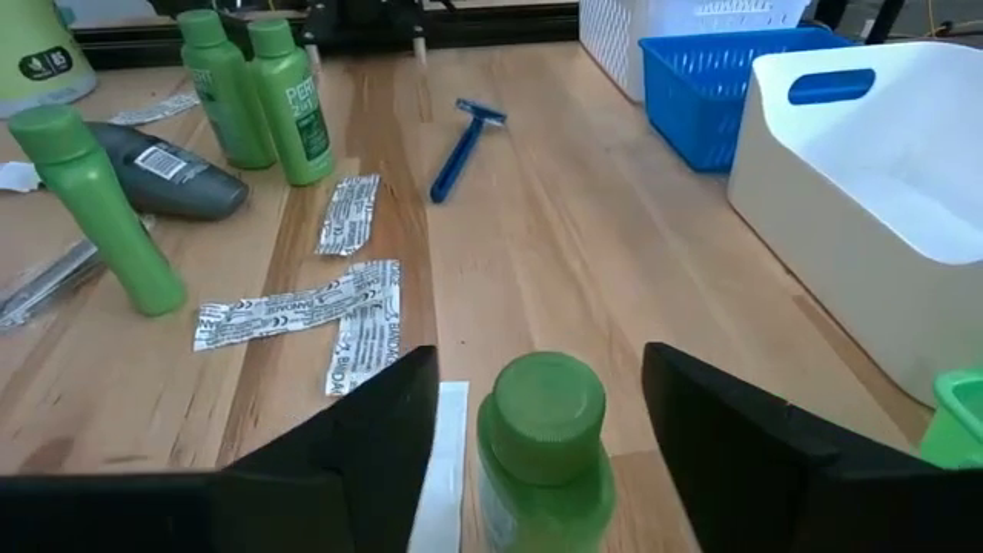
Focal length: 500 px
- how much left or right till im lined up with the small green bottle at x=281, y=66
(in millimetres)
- Best guess: 138 mm left.
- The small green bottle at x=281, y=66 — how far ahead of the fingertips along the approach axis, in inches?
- Looks like 8.5 in.
